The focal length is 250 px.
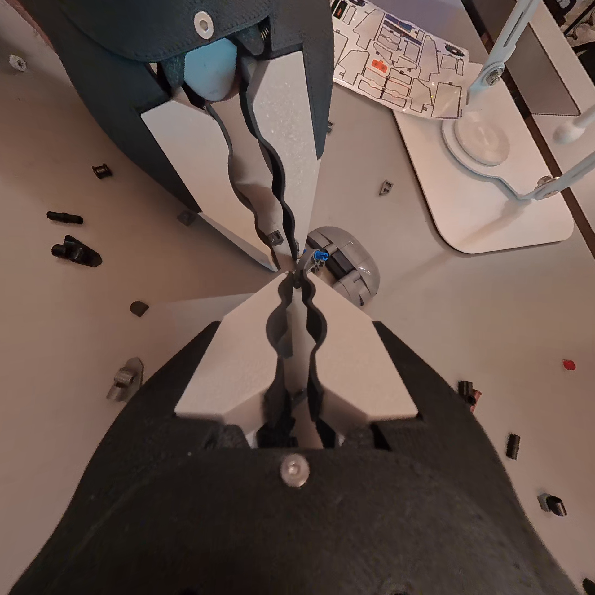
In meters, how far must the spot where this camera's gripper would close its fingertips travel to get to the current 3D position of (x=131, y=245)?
0.106

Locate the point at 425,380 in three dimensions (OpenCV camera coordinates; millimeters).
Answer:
(37, 24, 73)

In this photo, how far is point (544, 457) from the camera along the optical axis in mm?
180

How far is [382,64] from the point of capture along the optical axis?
0.252 meters

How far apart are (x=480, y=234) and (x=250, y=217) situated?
209 millimetres

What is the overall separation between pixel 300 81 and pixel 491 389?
0.228 meters

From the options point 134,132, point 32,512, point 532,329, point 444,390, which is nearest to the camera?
point 444,390

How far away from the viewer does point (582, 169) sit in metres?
0.194

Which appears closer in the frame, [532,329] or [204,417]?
[204,417]

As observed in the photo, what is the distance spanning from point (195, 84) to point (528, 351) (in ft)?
0.933

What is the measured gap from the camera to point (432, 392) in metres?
0.069

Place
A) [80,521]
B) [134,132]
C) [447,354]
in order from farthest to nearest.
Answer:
[447,354] → [134,132] → [80,521]

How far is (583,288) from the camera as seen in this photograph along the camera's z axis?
236 millimetres

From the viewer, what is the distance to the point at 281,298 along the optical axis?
107 mm

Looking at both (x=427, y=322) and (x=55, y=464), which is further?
(x=427, y=322)

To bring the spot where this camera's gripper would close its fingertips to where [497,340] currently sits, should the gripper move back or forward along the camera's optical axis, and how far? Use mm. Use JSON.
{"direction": "forward", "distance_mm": 47}

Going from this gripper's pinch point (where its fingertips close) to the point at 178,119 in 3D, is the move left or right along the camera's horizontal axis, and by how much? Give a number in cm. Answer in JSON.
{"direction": "left", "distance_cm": 4.6}

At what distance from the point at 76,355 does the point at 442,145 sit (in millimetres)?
331

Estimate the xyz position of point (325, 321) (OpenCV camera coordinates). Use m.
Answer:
(0.011, 0.009, 0.095)

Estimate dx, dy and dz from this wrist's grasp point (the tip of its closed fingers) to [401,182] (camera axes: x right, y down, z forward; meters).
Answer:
(0.092, -0.088, 0.069)

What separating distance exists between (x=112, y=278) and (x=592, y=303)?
396 millimetres

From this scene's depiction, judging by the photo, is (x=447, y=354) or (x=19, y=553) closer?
(x=19, y=553)

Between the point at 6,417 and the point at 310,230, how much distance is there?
199mm

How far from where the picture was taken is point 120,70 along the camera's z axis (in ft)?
0.270

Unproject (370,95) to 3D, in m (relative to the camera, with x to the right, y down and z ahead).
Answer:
(0.069, -0.192, 0.237)

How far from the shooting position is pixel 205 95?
114mm

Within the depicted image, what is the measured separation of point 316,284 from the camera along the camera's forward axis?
11.7 centimetres
